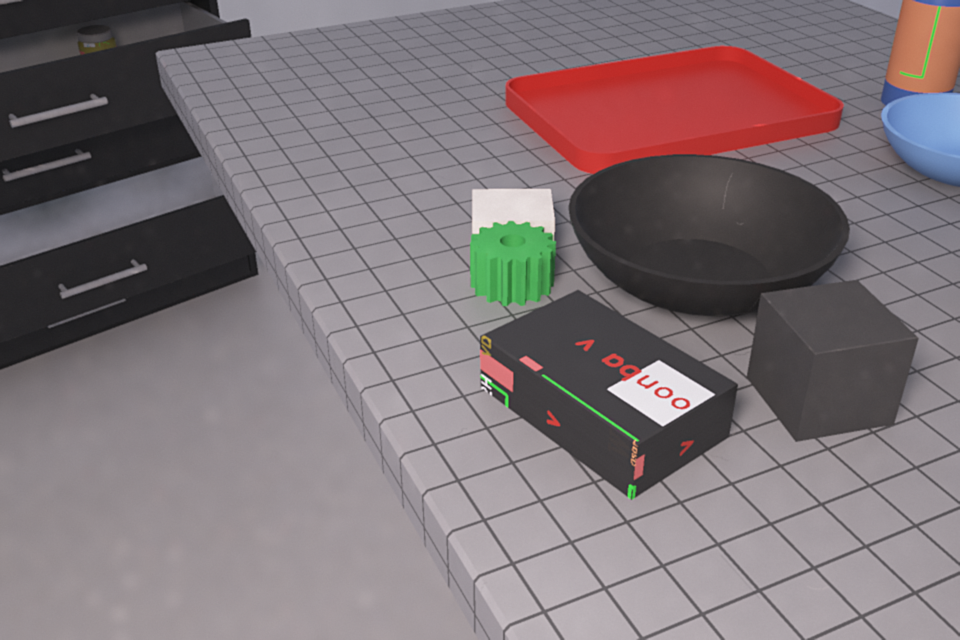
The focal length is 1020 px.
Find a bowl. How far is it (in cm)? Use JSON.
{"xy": [706, 231], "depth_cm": 51.7}
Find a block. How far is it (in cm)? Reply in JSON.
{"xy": [830, 359], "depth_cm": 37.1}
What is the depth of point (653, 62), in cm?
71.6
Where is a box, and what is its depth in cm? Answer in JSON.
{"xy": [607, 390], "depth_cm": 37.5}
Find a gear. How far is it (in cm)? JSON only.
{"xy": [512, 263], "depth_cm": 46.4}
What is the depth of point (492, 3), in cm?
86.4
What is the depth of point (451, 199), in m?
0.563
